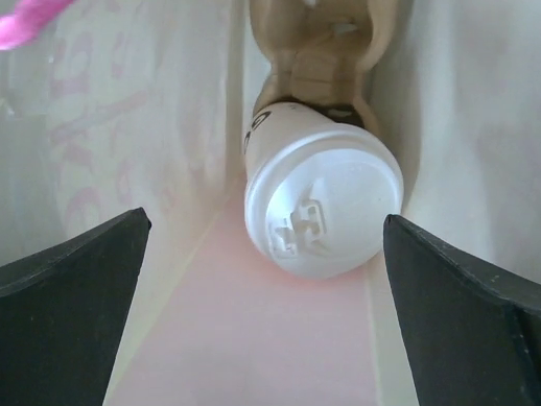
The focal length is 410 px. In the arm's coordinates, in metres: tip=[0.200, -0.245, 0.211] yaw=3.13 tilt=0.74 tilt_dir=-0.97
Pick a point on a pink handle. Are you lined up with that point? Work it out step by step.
Pink handle: pixel (8, 30)
Going straight down, the gripper lands at: (328, 176)
Error right in the image ~ -0.007 m
Error up in the image ~ 0.064 m
Image right, in the arm's axes = (cos(yaw), sin(yaw)) = (cos(3.13), sin(3.13)) = (-1.000, 0.012)
Image up, in the arm's axes = (-sin(yaw), cos(yaw)) = (-0.012, -1.000)
Move = error right * image right + error up * image up = -0.007 * (-1.000, 0.012) + 0.064 * (-0.012, -1.000) = (0.006, -0.064) m
Target = tip + move = (0.200, -0.245) + (0.006, -0.064) = (0.206, -0.309) m
Distance to move = sqrt(0.006**2 + (-0.064)**2) = 0.064 m
Lined up (within 0.02 m)? 0.064 >= 0.02, so no
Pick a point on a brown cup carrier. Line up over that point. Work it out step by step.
Brown cup carrier: pixel (338, 27)
Going straight down, the gripper lands at: (328, 176)
Error right in the image ~ -0.036 m (as if seen from straight overhead; perspective puts the point's pixel right of the landing spot)
Error up in the image ~ 0.075 m
Image right, in the arm's axes = (cos(yaw), sin(yaw)) = (cos(3.13), sin(3.13)) = (-1.000, 0.012)
Image up, in the arm's axes = (-sin(yaw), cos(yaw)) = (-0.012, -1.000)
Move = error right * image right + error up * image up = -0.036 * (-1.000, 0.012) + 0.075 * (-0.012, -1.000) = (0.035, -0.075) m
Target = tip + move = (0.200, -0.245) + (0.035, -0.075) = (0.235, -0.320) m
Distance to move = sqrt(0.035**2 + (-0.075)**2) = 0.083 m
Lined up already (within 0.02 m)? 0.083 >= 0.02, so no
